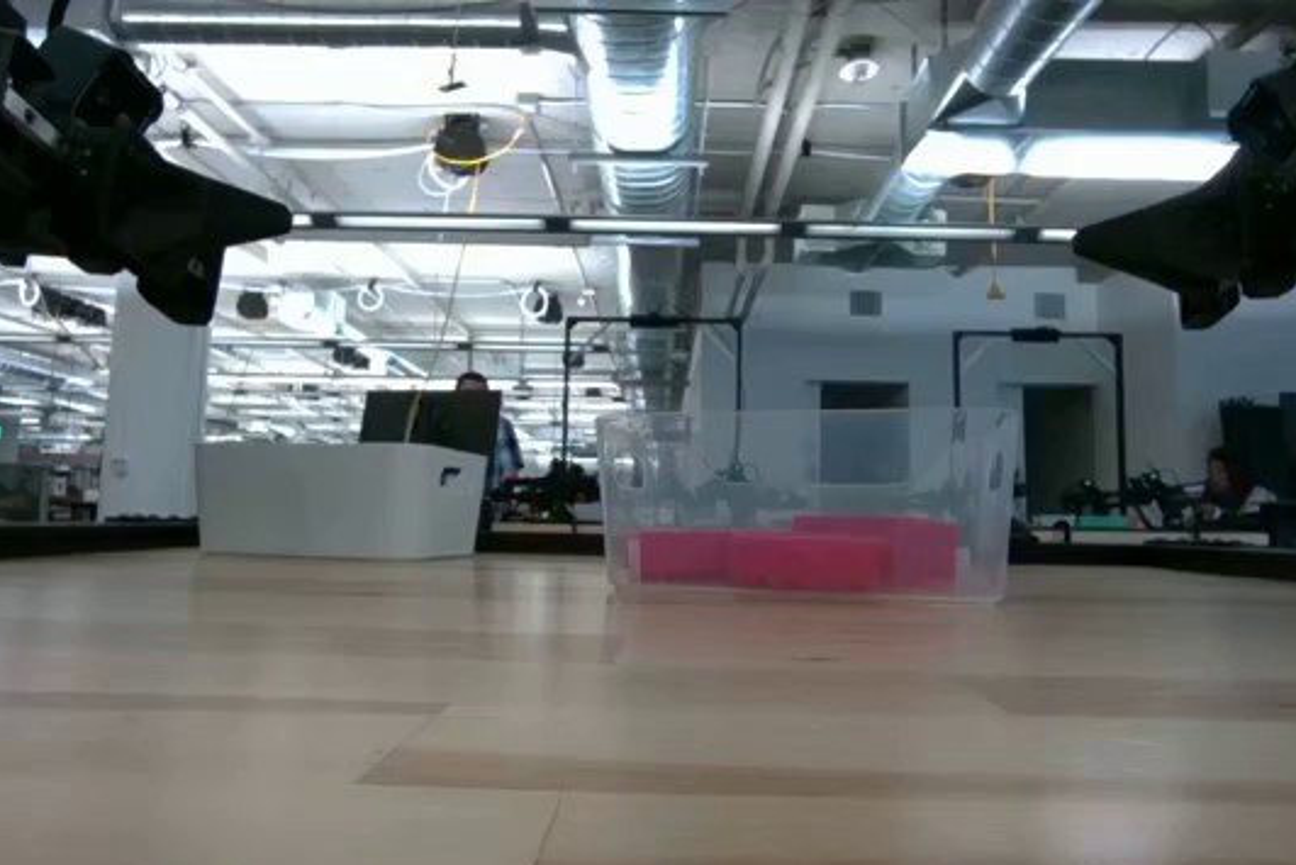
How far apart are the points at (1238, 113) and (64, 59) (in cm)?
60.5
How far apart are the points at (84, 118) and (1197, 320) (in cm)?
61.1
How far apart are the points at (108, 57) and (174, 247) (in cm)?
9.8
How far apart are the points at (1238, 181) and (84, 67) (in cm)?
55.9
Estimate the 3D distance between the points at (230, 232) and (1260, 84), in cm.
52.4
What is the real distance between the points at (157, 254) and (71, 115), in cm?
7.4
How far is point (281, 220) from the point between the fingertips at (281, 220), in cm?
0.2
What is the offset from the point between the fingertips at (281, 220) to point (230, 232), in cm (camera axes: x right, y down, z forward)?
-2.0, 0.9, -1.0
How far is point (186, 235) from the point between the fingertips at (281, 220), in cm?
4.3
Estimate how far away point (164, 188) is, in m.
0.384
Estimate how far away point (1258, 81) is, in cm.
40.5
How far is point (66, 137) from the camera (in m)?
0.364
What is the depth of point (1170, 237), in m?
0.403
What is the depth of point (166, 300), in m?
0.443
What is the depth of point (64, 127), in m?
0.374
